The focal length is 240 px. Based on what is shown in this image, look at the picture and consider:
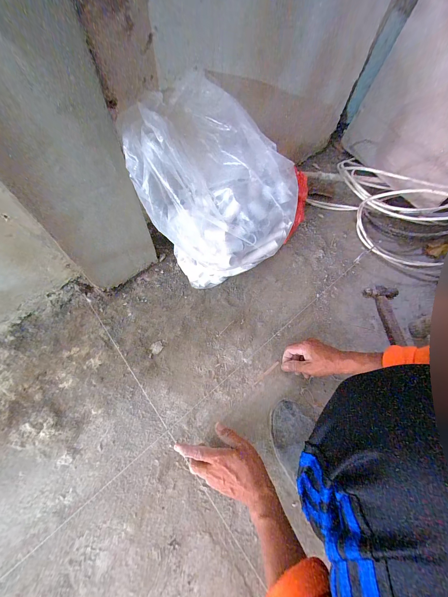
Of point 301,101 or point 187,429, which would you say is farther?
point 301,101

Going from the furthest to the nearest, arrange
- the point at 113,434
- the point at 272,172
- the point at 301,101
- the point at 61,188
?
the point at 301,101 > the point at 113,434 > the point at 272,172 > the point at 61,188

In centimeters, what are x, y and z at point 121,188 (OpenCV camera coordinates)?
(-18.2, -19.5, 42.3)

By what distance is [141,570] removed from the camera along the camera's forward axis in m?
0.40

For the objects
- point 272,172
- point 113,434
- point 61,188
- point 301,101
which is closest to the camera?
point 61,188

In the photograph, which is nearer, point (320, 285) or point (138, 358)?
point (138, 358)

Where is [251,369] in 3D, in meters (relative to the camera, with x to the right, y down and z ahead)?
(0.066, 0.166, 0.557)

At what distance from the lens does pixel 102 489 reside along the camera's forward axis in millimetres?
445

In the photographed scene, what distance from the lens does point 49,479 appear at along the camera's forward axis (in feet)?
1.48

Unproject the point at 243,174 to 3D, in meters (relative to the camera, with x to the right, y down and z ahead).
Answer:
(0.035, -0.228, 0.434)

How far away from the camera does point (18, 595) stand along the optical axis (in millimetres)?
385

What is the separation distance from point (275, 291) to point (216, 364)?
10.17 inches

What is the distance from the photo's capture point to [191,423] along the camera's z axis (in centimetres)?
50.4

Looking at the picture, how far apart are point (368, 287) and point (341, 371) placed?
328 mm

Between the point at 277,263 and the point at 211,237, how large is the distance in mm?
292

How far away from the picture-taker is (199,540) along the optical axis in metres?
0.42

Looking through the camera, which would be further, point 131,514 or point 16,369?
point 16,369

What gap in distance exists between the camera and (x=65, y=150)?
0.33m

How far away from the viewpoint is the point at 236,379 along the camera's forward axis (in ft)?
1.79

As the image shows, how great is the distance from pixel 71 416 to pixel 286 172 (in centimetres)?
65.5

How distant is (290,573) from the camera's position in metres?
0.28

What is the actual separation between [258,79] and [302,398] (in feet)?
2.29

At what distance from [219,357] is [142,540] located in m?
0.35
